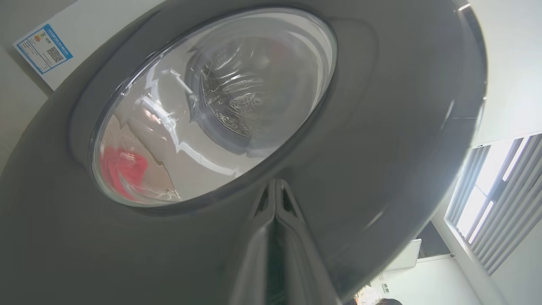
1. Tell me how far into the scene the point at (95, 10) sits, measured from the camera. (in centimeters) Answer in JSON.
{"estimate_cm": 32.4}
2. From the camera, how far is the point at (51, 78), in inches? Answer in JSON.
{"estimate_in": 14.3}
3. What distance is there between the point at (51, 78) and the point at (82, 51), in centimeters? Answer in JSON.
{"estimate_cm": 8.7}
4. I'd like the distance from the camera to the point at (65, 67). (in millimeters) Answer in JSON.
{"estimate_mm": 358}
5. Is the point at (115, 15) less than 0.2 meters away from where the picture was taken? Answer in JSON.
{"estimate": false}
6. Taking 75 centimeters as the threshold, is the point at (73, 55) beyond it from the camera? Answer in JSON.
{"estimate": false}
